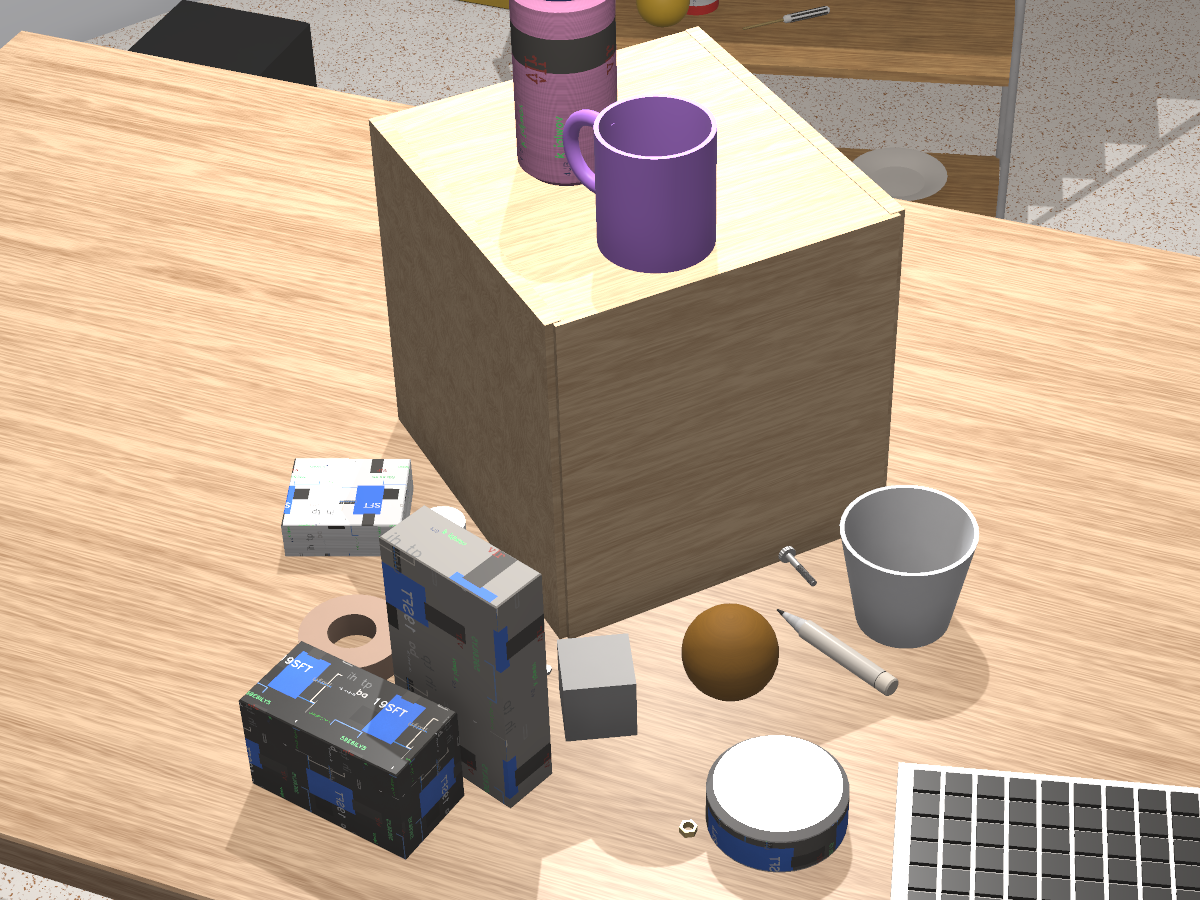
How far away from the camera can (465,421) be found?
1589 mm

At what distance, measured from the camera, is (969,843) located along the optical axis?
1388 millimetres

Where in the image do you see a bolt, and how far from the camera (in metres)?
(790, 557), 1.596 metres

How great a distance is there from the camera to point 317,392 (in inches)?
69.39

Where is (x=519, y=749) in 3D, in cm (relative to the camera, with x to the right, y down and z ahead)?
(-4.8, 17.9, 141.7)

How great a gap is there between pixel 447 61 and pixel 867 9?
0.807 meters

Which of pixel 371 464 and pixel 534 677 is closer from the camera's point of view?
pixel 534 677

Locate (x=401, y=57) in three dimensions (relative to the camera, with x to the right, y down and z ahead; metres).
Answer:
(-0.332, -0.657, 3.970)

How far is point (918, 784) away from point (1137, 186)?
2.358 meters

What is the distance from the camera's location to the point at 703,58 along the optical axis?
5.335 feet

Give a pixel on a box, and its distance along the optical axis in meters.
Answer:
(344, 505), 1.617 meters

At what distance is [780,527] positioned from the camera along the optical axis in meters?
1.586

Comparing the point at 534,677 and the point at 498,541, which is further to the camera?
the point at 498,541

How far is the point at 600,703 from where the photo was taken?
146.3cm

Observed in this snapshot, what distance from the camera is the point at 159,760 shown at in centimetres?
147.7

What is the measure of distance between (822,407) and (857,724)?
20.7 centimetres

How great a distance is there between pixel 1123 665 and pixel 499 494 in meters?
0.420

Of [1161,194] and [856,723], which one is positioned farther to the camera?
[1161,194]

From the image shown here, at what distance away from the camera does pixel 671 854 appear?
4.618 ft
